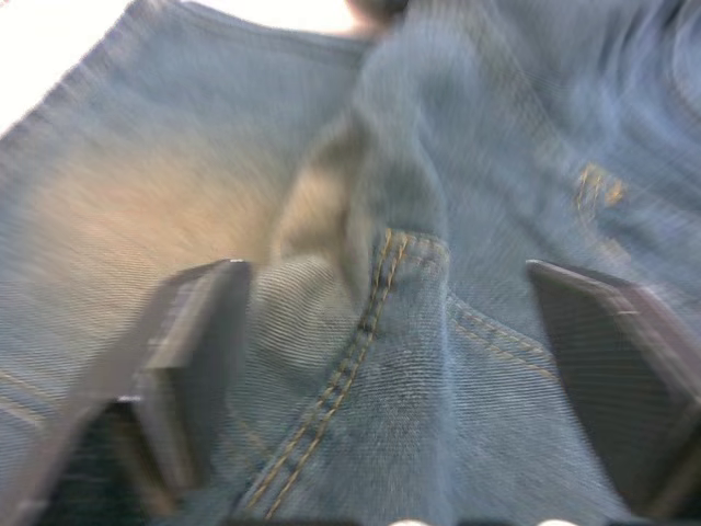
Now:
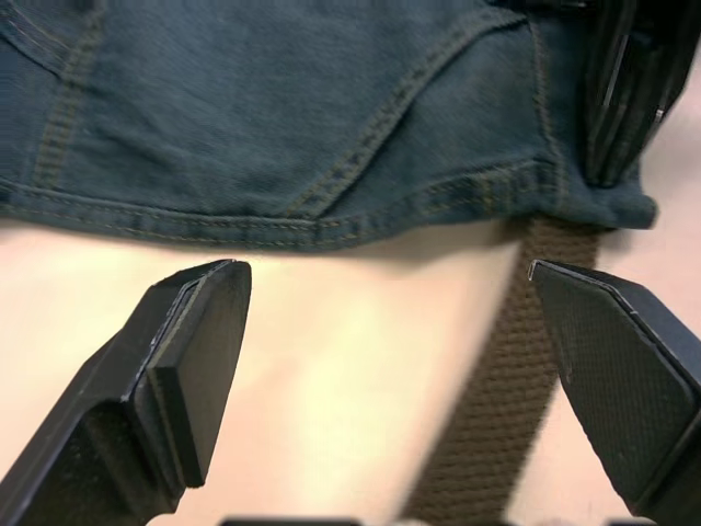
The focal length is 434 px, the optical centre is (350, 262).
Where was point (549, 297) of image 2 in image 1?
on the gripper
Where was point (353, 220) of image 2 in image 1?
out of view
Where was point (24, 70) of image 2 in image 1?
hidden
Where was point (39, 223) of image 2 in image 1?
out of view
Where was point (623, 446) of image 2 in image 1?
on the gripper
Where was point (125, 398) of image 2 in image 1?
on the gripper
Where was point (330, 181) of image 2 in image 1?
out of view
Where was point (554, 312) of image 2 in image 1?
on the gripper
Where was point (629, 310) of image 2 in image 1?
on the gripper
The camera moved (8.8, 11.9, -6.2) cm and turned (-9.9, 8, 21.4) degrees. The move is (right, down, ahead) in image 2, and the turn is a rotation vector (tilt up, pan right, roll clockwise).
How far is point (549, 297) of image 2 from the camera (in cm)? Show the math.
In image 1: it moves with the camera, so can't triangulate
Depth by eye ≈ 9.5 cm
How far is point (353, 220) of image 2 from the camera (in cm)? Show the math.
In image 1: out of view, so can't triangulate
Depth by eye ≈ 18.0 cm
